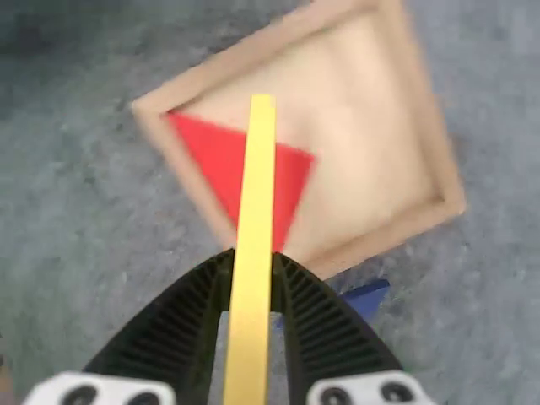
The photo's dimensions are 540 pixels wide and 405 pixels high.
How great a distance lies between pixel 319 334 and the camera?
0.09 metres

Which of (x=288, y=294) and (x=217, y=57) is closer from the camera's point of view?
(x=288, y=294)

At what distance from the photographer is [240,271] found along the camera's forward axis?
111mm

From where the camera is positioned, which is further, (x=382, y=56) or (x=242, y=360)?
(x=382, y=56)

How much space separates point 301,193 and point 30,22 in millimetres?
141

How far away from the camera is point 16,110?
0.17 metres

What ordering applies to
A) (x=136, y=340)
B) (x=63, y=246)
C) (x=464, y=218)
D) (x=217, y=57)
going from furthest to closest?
1. (x=464, y=218)
2. (x=63, y=246)
3. (x=217, y=57)
4. (x=136, y=340)

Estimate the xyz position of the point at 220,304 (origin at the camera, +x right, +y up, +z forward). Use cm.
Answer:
(-1.3, -3.0, 11.0)

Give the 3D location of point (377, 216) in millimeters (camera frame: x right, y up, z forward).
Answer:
(63, -10, 218)

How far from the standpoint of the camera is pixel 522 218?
0.769ft

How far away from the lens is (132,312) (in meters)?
0.22

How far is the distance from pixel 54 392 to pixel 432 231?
21.0 centimetres

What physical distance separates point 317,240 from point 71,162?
0.13 metres

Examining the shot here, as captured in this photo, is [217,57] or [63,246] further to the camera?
[63,246]

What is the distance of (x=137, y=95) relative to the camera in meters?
0.18

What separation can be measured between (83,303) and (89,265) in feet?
0.08

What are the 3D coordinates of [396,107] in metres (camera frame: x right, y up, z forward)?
(0.066, 0.046, 0.195)

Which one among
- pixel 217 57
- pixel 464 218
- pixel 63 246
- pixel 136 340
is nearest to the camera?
pixel 136 340

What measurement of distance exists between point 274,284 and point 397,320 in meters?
0.17

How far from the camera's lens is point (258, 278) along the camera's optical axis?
0.360 feet

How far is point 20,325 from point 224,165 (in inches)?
5.53

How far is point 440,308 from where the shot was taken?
25.1 centimetres

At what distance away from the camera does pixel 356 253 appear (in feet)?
0.71
